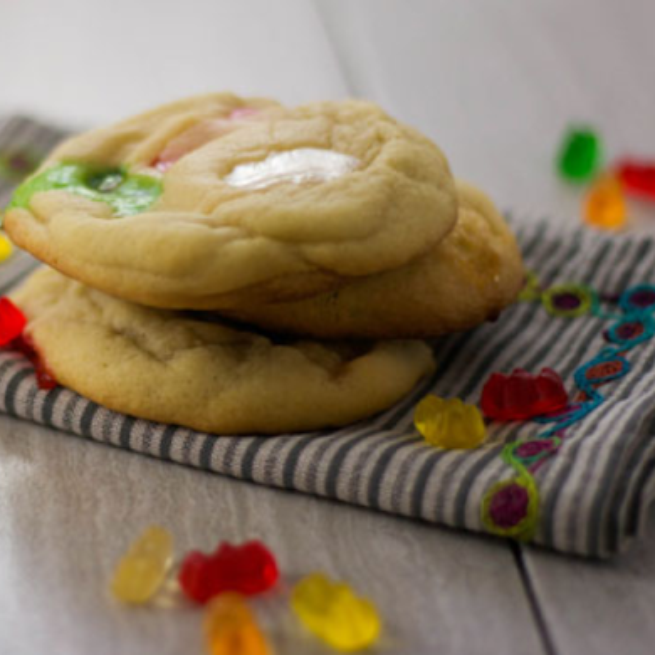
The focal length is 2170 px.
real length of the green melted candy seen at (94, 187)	1.2 in.
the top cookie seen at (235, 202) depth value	17.4 in.
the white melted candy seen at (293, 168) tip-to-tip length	1.1 in.
